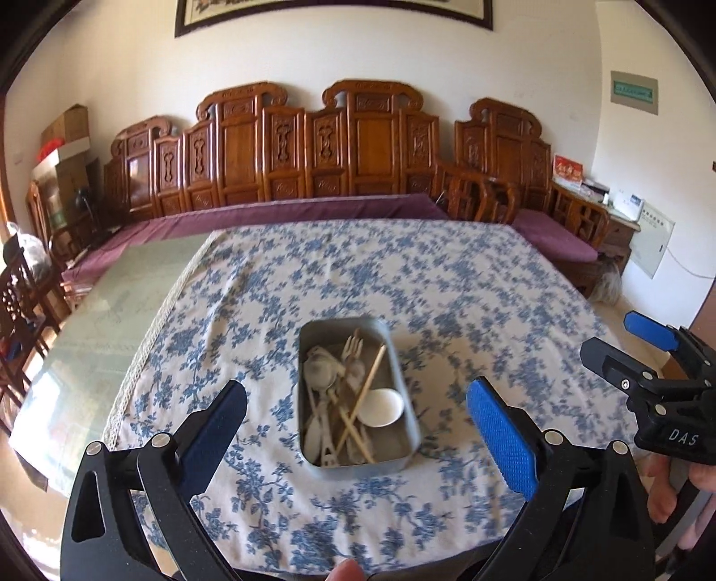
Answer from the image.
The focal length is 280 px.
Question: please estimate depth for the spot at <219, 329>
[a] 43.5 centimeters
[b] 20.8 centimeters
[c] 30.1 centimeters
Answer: a

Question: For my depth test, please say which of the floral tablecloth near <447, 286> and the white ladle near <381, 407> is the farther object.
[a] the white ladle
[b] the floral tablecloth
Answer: b

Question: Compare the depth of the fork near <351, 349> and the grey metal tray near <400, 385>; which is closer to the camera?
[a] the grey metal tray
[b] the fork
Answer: a

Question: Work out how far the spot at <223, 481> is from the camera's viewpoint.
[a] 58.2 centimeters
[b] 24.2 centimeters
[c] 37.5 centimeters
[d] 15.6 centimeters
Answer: b

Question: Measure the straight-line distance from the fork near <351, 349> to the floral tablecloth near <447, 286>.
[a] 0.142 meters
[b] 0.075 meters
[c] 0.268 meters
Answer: c

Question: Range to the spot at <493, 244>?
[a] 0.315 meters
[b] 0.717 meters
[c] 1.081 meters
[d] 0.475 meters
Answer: b

